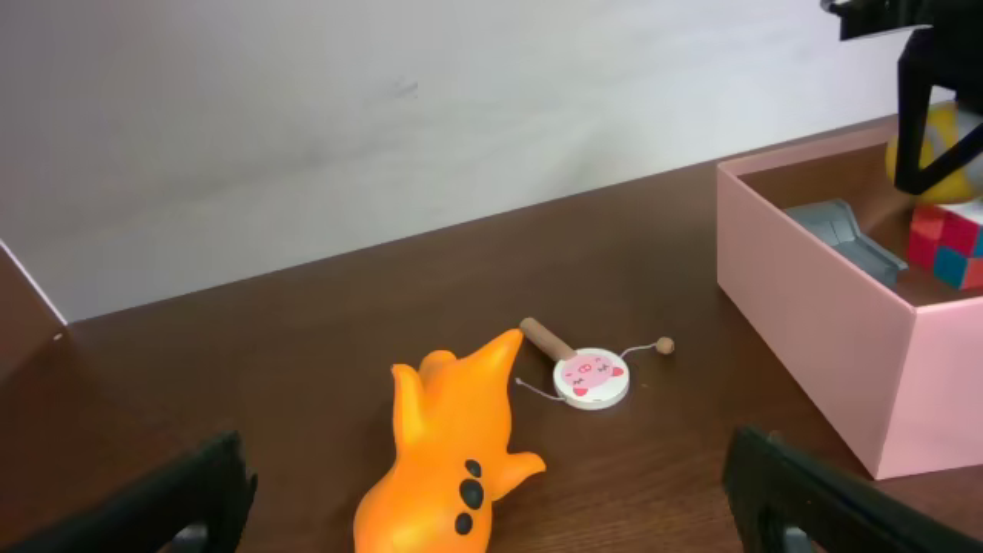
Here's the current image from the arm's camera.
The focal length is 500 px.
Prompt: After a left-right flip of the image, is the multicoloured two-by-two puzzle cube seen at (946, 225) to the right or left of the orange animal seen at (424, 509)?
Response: left

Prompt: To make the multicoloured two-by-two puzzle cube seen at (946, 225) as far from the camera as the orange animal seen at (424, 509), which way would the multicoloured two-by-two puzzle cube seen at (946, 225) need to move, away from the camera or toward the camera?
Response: toward the camera

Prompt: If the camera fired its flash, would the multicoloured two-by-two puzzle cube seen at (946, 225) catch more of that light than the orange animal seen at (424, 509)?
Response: no

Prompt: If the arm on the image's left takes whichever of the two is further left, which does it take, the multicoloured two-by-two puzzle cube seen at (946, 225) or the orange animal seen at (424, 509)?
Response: the orange animal

